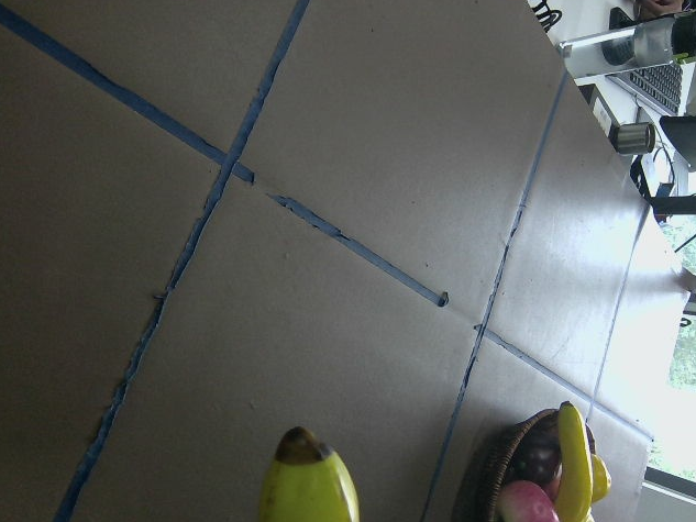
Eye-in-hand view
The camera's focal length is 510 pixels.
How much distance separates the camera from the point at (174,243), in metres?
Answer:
0.361 metres
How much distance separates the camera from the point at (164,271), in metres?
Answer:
0.357 metres
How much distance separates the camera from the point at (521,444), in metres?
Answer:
0.673 metres
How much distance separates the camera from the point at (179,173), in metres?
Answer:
0.359 metres
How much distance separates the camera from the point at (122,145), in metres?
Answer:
0.332 metres
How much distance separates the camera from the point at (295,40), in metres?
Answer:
0.416 metres
